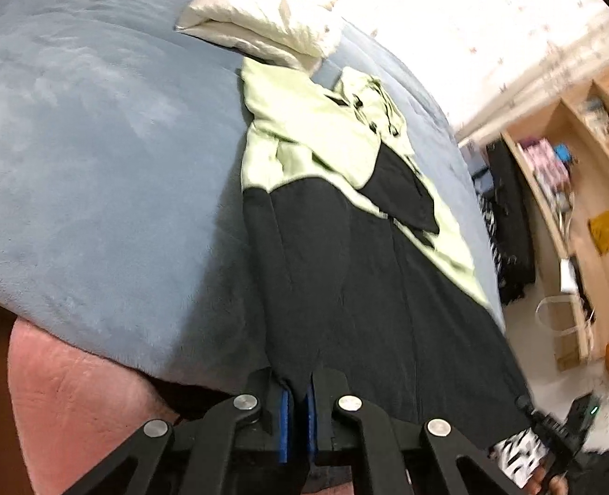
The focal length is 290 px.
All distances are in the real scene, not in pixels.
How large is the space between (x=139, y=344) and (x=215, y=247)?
11.1 centimetres

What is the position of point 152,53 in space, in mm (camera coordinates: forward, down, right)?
(310, -295, -218)

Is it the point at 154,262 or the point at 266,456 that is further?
the point at 154,262

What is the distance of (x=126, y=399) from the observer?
14.5cm

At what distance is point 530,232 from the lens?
3.514 ft

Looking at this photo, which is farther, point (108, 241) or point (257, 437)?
point (108, 241)

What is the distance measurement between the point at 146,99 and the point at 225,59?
193 millimetres

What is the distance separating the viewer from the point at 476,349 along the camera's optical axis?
0.401 metres

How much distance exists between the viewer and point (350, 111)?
51.2cm

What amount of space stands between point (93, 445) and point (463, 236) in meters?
0.842

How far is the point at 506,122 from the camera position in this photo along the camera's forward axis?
48.58 inches

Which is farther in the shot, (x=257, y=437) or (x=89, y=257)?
(x=89, y=257)

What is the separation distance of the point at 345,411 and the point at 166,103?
364 millimetres

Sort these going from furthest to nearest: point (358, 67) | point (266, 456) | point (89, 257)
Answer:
1. point (358, 67)
2. point (89, 257)
3. point (266, 456)

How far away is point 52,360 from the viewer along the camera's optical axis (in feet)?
0.400

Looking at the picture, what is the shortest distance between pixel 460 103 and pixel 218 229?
1589 mm

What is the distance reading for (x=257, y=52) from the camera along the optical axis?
41.7 cm

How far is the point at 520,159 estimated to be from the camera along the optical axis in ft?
3.560

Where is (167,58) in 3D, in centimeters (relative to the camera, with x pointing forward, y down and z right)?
(32.3, -28.9, -19.7)

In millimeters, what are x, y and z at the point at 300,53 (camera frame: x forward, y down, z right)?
(427, -346, -2)

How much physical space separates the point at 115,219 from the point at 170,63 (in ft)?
0.914

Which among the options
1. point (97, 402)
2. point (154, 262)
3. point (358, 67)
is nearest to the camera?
point (97, 402)

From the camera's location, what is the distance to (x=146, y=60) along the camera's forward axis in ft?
0.975
